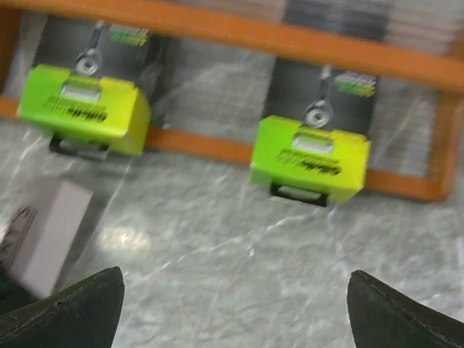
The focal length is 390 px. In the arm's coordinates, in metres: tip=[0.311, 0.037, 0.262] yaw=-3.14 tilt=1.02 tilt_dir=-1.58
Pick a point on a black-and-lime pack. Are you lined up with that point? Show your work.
Black-and-lime pack: at (97, 73)
Going straight down, the gripper lands at: (239, 285)
Error right in the picture ≈ -0.126 m
Error up in the picture ≈ 0.183 m
Picture right, in the arm's axes = (cos(yaw), sin(yaw)) = (cos(-3.14), sin(-3.14)) = (-1.000, -0.002)
Picture up, in the arm's axes = (-sin(yaw), cos(yaw)) = (0.002, -1.000)
Move = error right · picture right + error up · picture up = -0.126 · (-1.000, -0.002) + 0.183 · (0.002, -1.000) = (0.126, -0.183) m
Goal = tip + move = (0.311, 0.037) + (0.126, -0.183) = (0.437, -0.146) m
Length of the move = √(0.126² + (-0.183)²) = 0.222 m
Lined up (within 0.02 m)? 0.222 ≥ 0.02, so no
